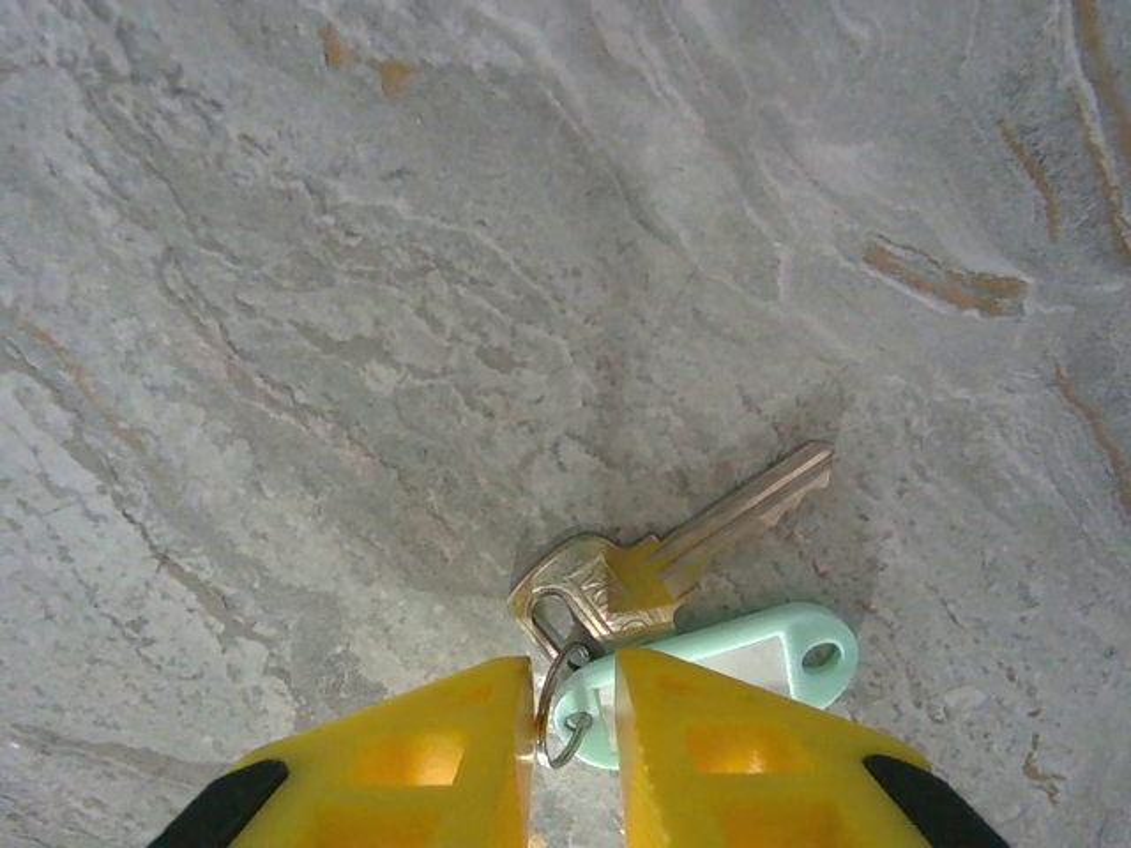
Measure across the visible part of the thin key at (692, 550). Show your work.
Physical size ~ 3.6 cm
Edges: (610, 594), (828, 479)
Apparent size = sqrt((828 - 610)**2 + (594 - 479)**2) = 246 px
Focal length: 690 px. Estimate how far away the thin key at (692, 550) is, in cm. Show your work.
Depth = focal length * physical size / apparent size = 690 * 3.6 / 246 = 10.1 cm
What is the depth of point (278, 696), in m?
0.11
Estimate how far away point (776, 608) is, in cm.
10.7
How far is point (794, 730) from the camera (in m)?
0.07
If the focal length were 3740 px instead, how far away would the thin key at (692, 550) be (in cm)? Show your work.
Depth = focal length * physical size / apparent size = 3740 * 3.6 / 246 = 54.7 cm
